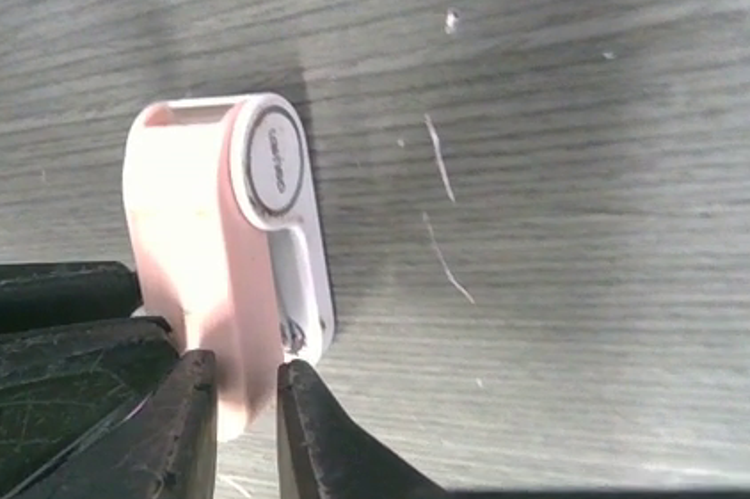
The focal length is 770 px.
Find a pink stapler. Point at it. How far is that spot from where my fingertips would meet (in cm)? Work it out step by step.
Where the fingertips would meet: at (245, 373), depth ≈ 14.9 cm
Pink stapler: at (221, 198), depth ≈ 13.6 cm
Forward = object depth - fingertip depth = 13.6 - 14.9 = -1.3 cm
Right of the fingertips ≈ -0.4 cm
Down from the fingertips ≈ -3.2 cm
Distance = √(forward² + right² + down²) = √((-1.3)² + (-0.4)² + (-3.2)²) = 3.5 cm
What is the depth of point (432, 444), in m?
0.173
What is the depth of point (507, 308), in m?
0.150
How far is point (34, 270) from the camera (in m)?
0.148
